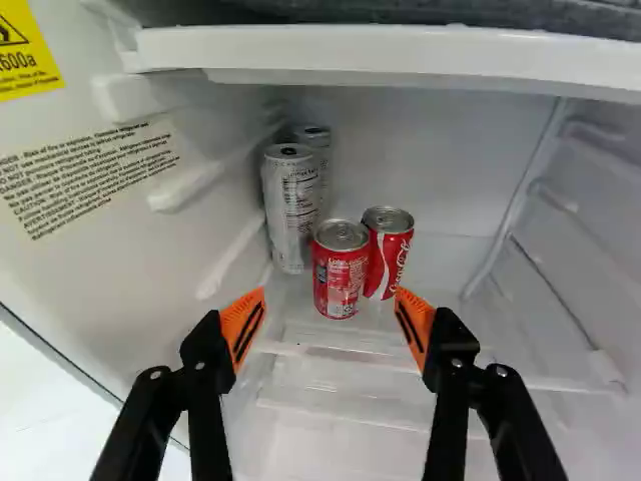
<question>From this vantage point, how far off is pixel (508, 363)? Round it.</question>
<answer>Somewhere near 37 cm.</answer>
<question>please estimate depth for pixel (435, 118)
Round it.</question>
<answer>Its depth is about 33 cm.</answer>
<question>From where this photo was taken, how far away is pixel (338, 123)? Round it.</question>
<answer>Its depth is about 36 cm.</answer>
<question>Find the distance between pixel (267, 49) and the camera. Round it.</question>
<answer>10 cm or so.</answer>
